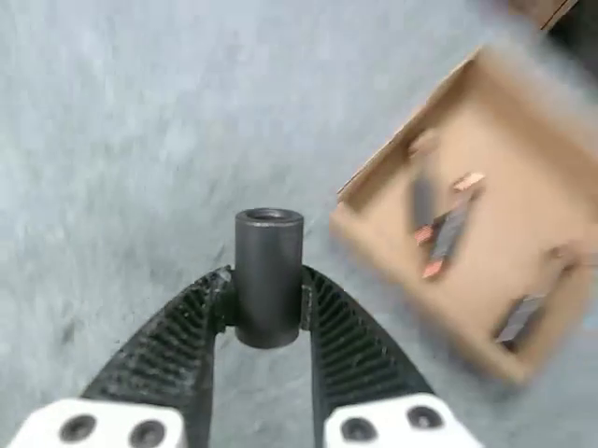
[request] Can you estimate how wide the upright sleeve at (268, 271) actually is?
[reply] 2.0 cm.
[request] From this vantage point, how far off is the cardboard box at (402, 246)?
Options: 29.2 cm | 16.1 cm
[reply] 29.2 cm
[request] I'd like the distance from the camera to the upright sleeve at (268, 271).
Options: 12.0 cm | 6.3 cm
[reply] 12.0 cm
